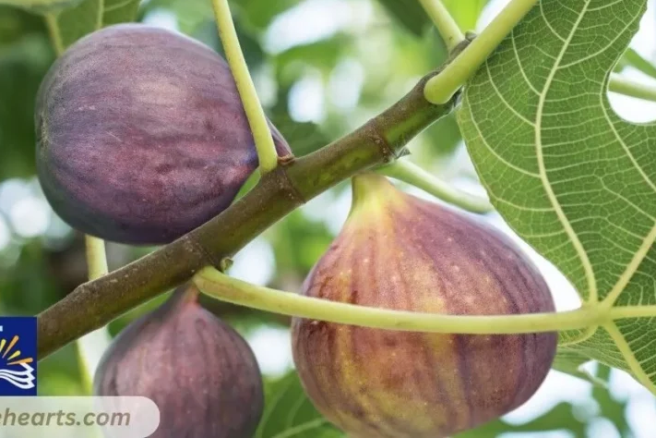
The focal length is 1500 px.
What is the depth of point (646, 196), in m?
0.315
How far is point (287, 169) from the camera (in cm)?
33.1
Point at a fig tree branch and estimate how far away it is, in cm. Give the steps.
Position in the image: (237, 219)
Edge pixels: (37, 340), (464, 45)
Span in pixels = √((464 - 37)² + (340 - 45)²) = 519 px
Actual span ≈ 11.5 cm
Depth = focal length · actual span / span in pixels = 1500 · 11.5 / 519 = 33.2 cm
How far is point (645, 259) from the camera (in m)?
0.319
